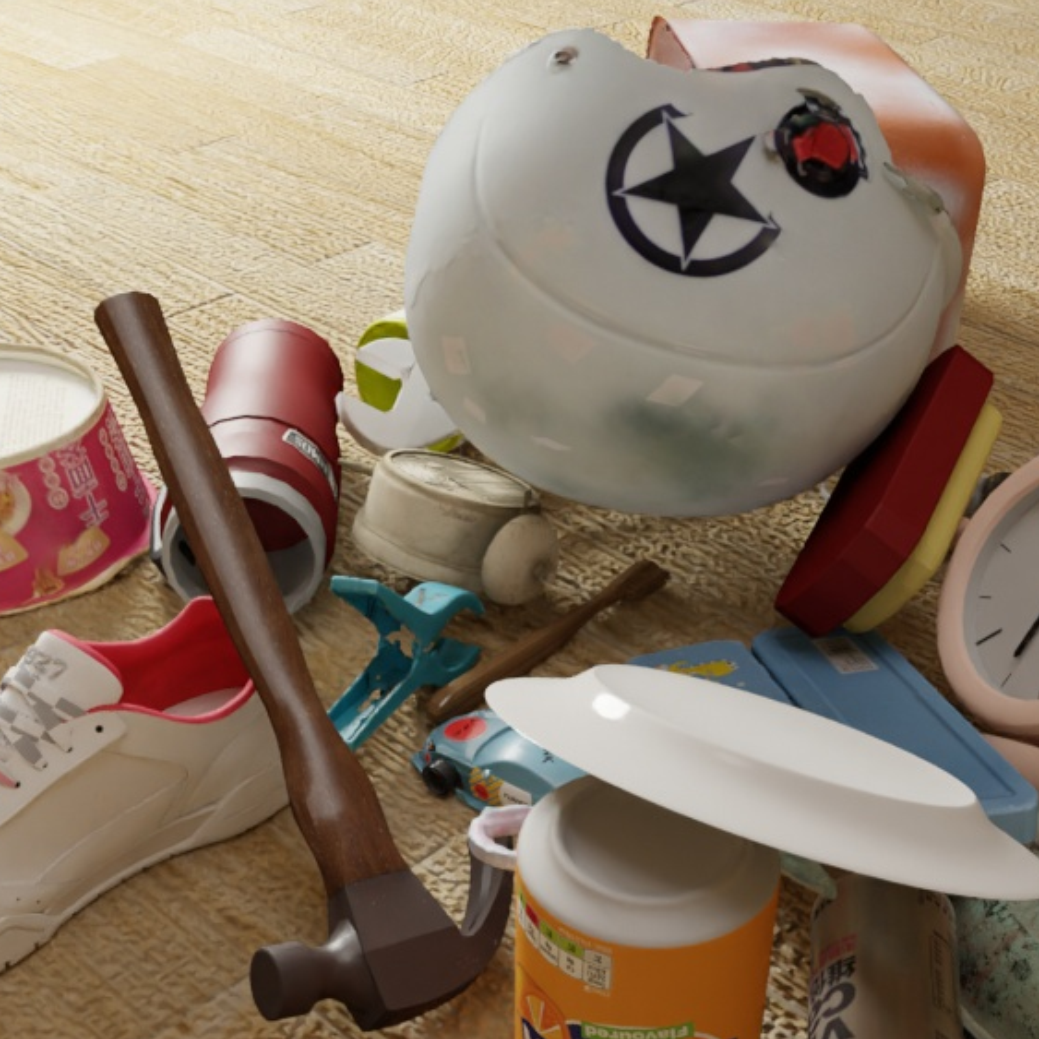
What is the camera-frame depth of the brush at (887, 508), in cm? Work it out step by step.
Opposite edges: (964, 348), (809, 636)
True size across the line of sight ≈ 15.4 cm
Size in pixels = √((964 - 809)² + (636 - 348)²) = 327 px
Focal length ≈ 1690 px
Depth = focal length × true size / size in pixels = 1690 × 15.4 / 327 = 79.6 cm
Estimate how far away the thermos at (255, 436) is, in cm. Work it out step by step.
Opposite edges: (237, 328), (205, 595)
True size across the line of sight ≈ 14.0 cm
Size in pixels = √((237 - 205)² + (595 - 328)²) = 269 px
Depth = focal length × true size / size in pixels = 1690 × 14.0 / 269 = 88.0 cm
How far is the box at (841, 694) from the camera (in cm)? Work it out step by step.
Opposite edges: (644, 654), (1036, 836)
True size across the line of sight ≈ 18.1 cm
Size in pixels = √((1036 - 644)² + (836 - 654)²) = 432 px
Depth = focal length × true size / size in pixels = 1690 × 18.1 / 432 = 70.8 cm
